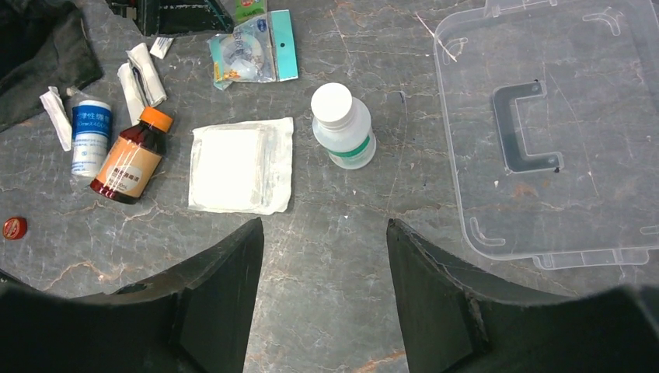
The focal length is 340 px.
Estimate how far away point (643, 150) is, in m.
0.269
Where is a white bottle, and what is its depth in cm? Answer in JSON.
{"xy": [342, 116], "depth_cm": 22.3}
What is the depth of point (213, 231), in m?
0.335
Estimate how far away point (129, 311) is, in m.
0.049
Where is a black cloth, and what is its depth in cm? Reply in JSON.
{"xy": [49, 58], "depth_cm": 41.9}
